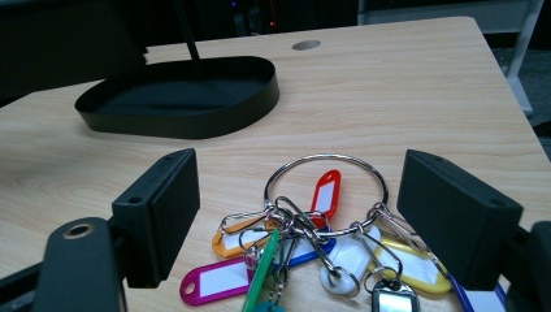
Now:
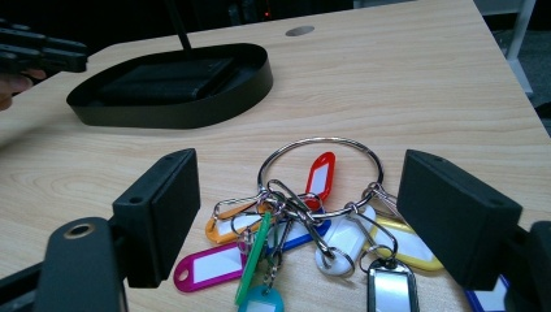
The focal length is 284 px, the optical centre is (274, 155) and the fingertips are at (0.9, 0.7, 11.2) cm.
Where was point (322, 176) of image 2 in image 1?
[328, 193]
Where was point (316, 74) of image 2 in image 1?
[322, 90]
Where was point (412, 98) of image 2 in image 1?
[416, 118]
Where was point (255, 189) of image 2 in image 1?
[261, 203]
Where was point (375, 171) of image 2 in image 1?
[380, 191]
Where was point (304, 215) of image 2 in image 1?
[311, 232]
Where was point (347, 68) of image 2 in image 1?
[353, 85]
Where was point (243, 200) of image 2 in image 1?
[250, 215]
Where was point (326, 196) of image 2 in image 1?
[332, 215]
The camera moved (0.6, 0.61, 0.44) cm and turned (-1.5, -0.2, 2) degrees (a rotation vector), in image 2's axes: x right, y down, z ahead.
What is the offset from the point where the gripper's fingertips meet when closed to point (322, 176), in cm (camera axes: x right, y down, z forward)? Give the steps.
Match in image 1: (328, 193)
Lens distortion: small
Corrected for the turn = (328, 193) rotated by (1.5, 0.2, -2) degrees = (330, 184)
Parallax in x = 330 − 322 = 8 px, too small to triangulate
Depth by eye ≈ 18.8 cm
Right of the camera = (x − centre x) × depth / focal length = (322 − 274) × 18.8 / 284 = 3.2 cm
Down from the camera = (y − centre y) × depth / focal length = (176 − 155) × 18.8 / 284 = 1.4 cm
From the fingertips = (right, down, depth) − fingertips = (3.2, 1.4, 18.8) − (0.9, 0.7, 11.2) = (2.3, 0.7, 7.6) cm
Is that point where the fingertips would close? no
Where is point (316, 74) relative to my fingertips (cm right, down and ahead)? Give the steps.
Match in image 1: (322, 90)
Lens distortion: small
Corrected for the turn = (322, 90) rotated by (1.5, 0.2, -2) degrees = (321, 80)
Parallax in y = 80 − 74 = 6 px, too small to triangulate
Depth by eye ≈ 32.7 cm
Right of the camera = (x − centre x) × depth / focal length = (316 − 274) × 32.7 / 284 = 4.8 cm
Down from the camera = (y − centre y) × depth / focal length = (74 − 155) × 32.7 / 284 = -9.3 cm
From the fingertips = (right, down, depth) − fingertips = (4.8, -9.3, 32.7) − (0.9, 0.7, 11.2) = (3.9, -10.0, 21.5) cm
Is that point where the fingertips would close? no
